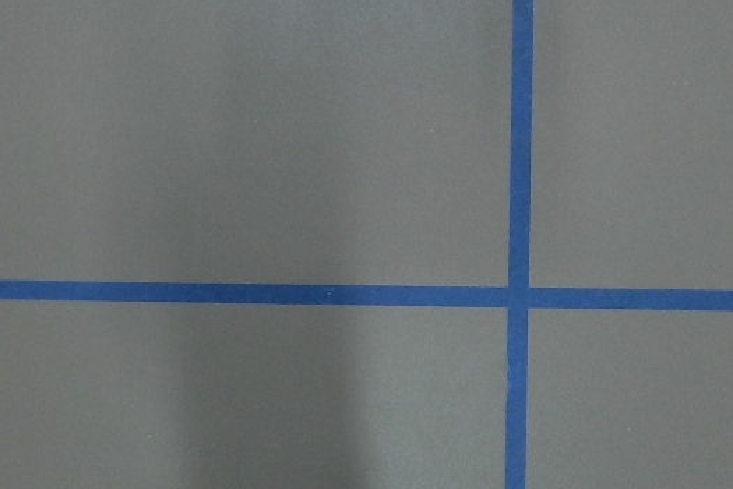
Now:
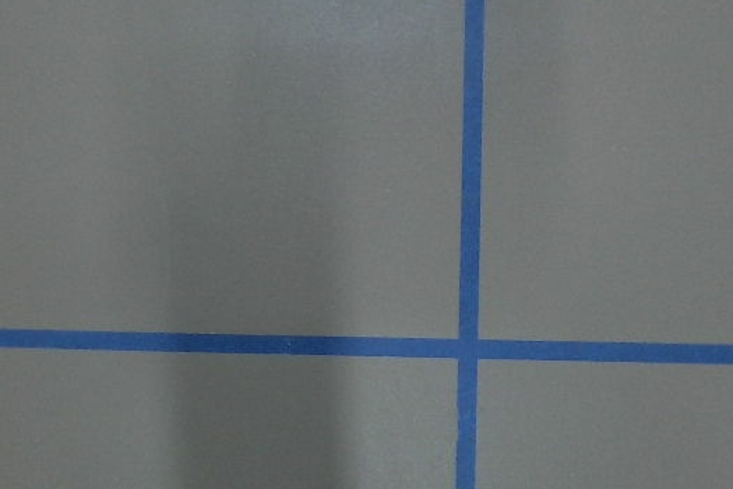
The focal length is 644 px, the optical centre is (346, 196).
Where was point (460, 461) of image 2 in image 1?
[509, 415]
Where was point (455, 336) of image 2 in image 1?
[504, 284]
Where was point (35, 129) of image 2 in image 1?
[57, 71]
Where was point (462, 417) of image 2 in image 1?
[512, 369]
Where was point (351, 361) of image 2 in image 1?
[393, 311]
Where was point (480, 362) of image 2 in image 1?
[532, 311]
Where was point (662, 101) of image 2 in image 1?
[727, 30]
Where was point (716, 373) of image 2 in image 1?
out of view
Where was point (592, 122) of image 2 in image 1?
[651, 54]
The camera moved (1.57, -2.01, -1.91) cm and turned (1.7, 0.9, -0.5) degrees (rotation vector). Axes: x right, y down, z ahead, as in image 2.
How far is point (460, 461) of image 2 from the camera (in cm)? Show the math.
Same point in image 1: (509, 415)
Lens distortion: small
Corrected for the turn = (509, 415) rotated by (-1.7, -0.9, 0.5) degrees = (498, 437)
Shift in x = 498 - 460 = 38 px
Pixels from centre = 498 - 346 = 152 px
Depth = (focal length * move right - pixels from centre * move ahead) / shift = (644 * 1.57 - 152 * (-1.91)) / 38 = (1011.08 - (-290.32)) / 38 = 1301.4 / 38 = 34.2 cm
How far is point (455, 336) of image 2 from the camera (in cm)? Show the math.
Same point in image 1: (504, 284)
Lens distortion: small
Corrected for the turn = (504, 284) rotated by (-1.7, -0.9, 0.5) degrees = (493, 305)
Shift in x = 493 - 455 = 38 px
Pixels from centre = 493 - 346 = 147 px
Depth = (focal length * move right - pixels from centre * move ahead) / shift = (644 * 1.57 - 147 * (-1.91)) / 38 = (1011.08 - (-280.77)) / 38 = 1291.85 / 38 = 34.0 cm
